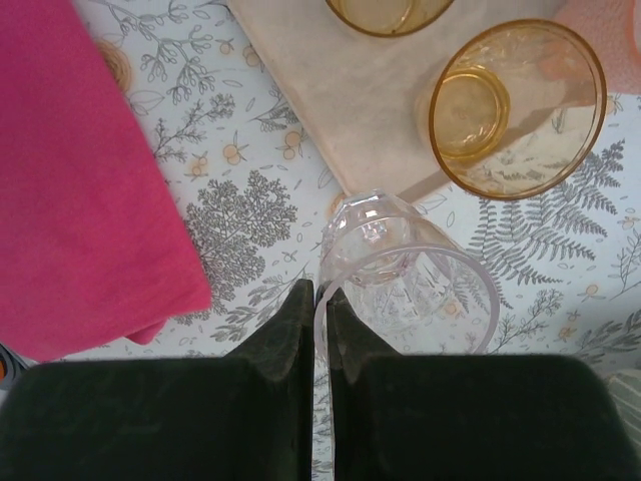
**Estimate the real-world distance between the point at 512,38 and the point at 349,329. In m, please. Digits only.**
0.180

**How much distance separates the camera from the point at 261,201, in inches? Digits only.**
12.0

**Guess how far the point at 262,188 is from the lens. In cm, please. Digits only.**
30.0

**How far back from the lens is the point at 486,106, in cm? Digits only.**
26.9

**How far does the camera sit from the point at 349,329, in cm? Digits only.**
9.6

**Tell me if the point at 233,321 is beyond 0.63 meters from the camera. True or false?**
False

